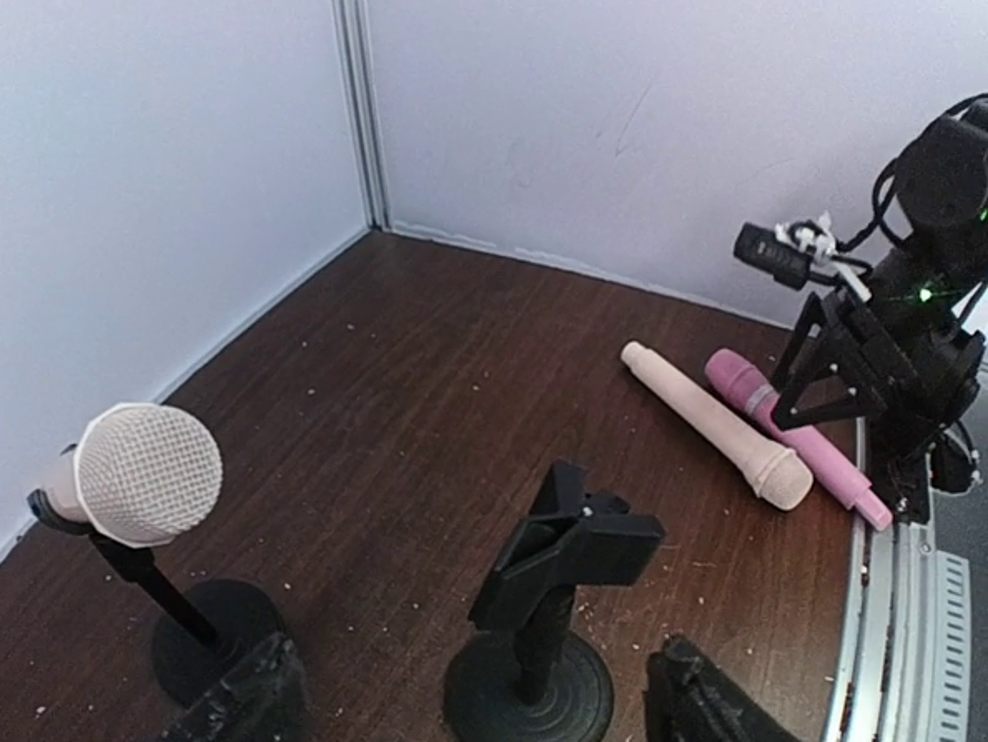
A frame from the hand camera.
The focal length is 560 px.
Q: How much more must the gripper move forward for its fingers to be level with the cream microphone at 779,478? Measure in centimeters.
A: 27.6 centimeters
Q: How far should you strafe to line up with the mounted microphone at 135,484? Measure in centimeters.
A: left: 10.0 centimeters
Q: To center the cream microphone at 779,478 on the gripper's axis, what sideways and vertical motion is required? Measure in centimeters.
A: right: 24.9 centimeters, then down: 15.5 centimeters
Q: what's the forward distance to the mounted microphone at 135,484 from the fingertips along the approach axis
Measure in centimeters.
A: 5.3 centimeters
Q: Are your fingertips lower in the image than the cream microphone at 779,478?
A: yes
